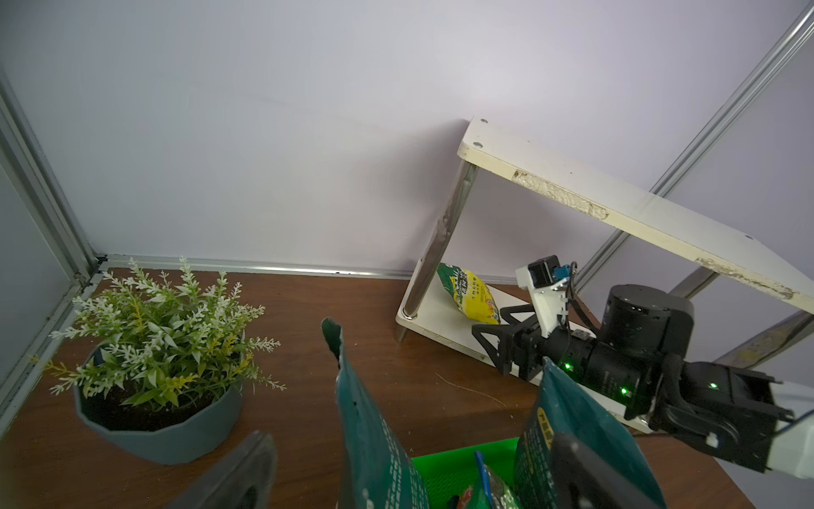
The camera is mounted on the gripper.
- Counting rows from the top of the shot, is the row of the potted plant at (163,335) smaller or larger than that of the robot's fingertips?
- The row number is smaller for the potted plant at (163,335).
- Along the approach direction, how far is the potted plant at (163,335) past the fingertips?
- Roughly 13.3 cm.
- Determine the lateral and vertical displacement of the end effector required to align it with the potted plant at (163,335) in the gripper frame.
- You'd move 20.8 cm to the left and 6.5 cm down.
